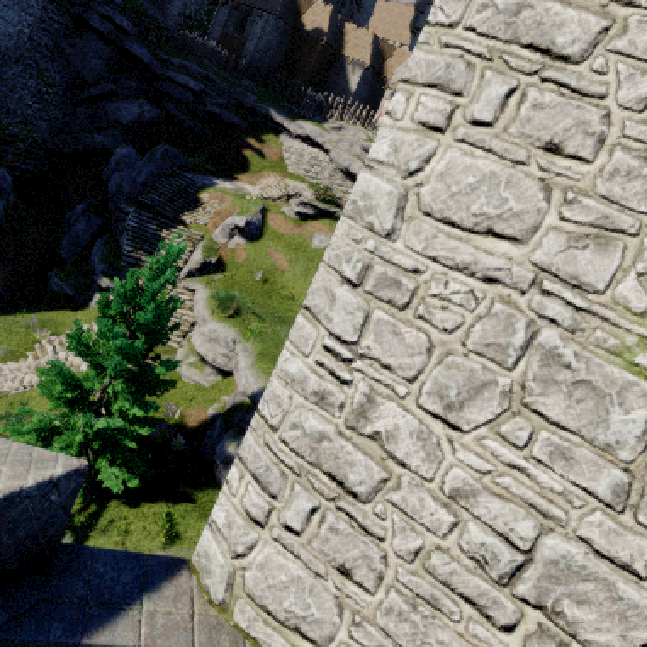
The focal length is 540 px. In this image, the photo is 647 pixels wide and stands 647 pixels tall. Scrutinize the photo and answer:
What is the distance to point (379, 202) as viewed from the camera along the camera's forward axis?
4.27 m

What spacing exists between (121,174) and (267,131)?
456 inches

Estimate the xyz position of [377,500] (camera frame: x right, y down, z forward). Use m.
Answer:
(0.43, 1.35, 4.45)

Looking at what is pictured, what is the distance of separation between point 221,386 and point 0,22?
25.1 m

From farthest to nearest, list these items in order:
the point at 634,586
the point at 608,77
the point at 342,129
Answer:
the point at 342,129 > the point at 634,586 > the point at 608,77

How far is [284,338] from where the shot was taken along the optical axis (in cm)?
2170

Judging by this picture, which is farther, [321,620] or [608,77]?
[321,620]

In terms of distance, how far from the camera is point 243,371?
61.5 feet

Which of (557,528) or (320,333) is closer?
(557,528)

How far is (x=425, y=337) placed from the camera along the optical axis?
4163 millimetres

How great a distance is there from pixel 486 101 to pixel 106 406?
14.2 m

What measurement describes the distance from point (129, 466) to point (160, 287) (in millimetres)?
4998

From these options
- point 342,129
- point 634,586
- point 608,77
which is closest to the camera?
point 608,77

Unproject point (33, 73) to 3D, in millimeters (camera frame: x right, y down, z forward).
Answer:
(-17296, -14988, 31266)

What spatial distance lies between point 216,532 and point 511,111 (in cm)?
445

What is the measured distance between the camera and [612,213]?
3.51 metres

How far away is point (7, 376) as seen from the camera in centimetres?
2125

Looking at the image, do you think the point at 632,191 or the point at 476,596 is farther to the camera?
the point at 476,596

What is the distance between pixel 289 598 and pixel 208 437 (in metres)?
13.2

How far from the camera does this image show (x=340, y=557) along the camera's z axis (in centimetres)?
464

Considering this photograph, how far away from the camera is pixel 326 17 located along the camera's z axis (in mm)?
43043

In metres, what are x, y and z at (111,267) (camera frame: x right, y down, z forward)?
(-10.47, -2.92, 27.02)

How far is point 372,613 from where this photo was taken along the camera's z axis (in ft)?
14.9
